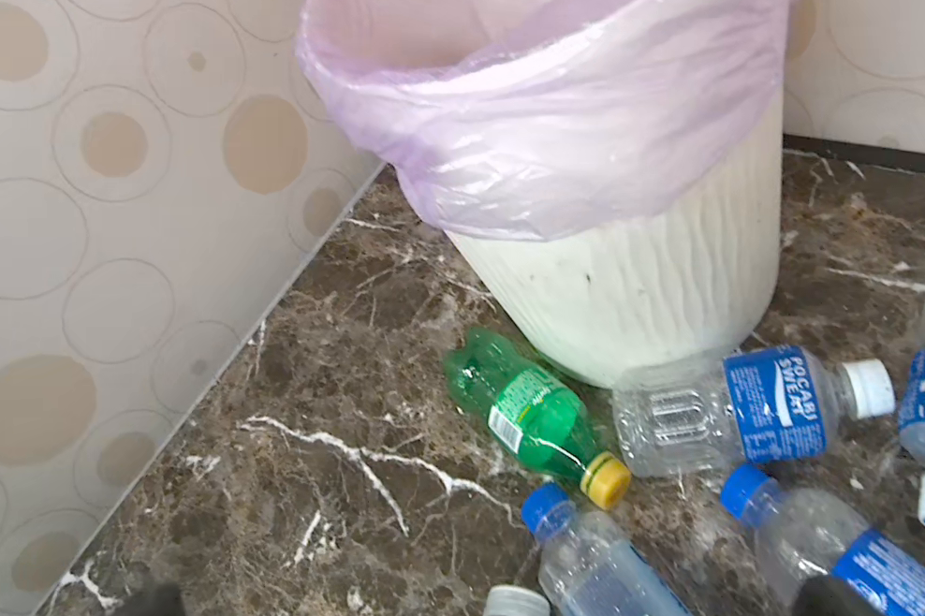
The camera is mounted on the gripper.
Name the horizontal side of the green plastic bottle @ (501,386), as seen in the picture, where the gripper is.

left

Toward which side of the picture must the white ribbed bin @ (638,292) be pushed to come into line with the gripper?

left

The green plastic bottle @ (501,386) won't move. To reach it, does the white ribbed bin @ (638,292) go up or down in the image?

down

